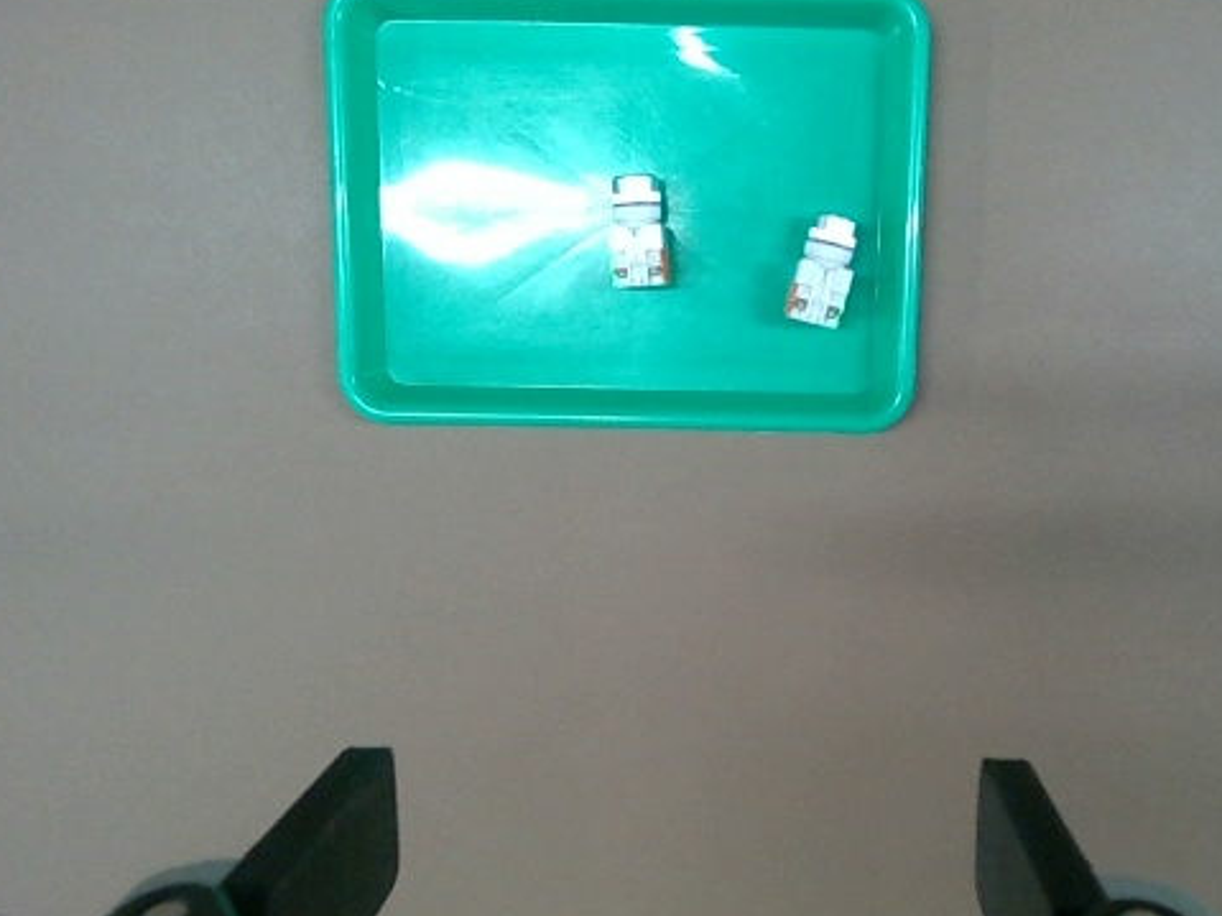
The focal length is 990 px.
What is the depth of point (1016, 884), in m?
0.127
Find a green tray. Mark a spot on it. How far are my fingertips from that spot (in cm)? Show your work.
Where the fingertips would meet: pixel (688, 816), depth: about 16.4 cm
Green tray: pixel (463, 371), depth: about 60.1 cm
Forward = object depth - fingertip depth = 60.1 - 16.4 = 43.7 cm
Right of the fingertips: about -16.4 cm
Down from the fingertips: about -10.5 cm
Distance = sqrt(forward^2 + right^2 + down^2) = sqrt(43.7^2 + (-16.4)^2 + (-10.5)^2) = 47.8 cm
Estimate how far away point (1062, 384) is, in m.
0.605
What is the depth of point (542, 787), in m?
0.644
